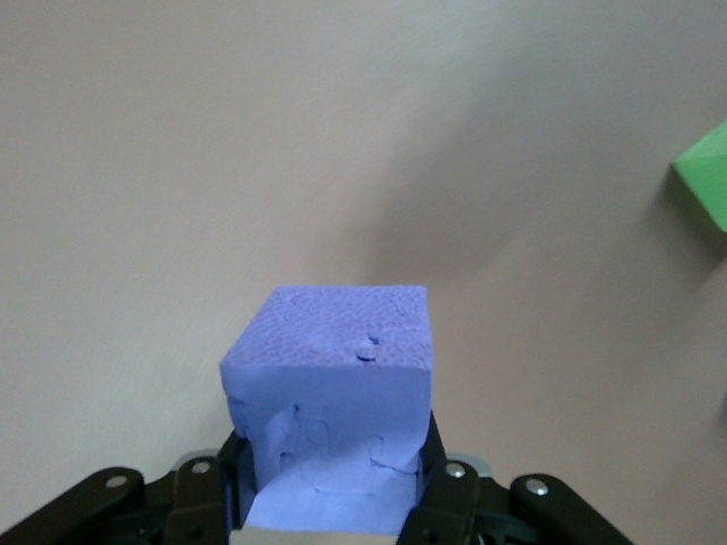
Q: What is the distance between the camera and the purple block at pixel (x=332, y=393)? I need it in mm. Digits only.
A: 119
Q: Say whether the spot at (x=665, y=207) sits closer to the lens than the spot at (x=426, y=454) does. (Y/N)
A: N
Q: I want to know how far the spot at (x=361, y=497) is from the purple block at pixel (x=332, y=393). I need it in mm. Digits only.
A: 37
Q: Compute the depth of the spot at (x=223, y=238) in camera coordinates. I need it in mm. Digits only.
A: 270
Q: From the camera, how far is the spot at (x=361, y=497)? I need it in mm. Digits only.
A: 130
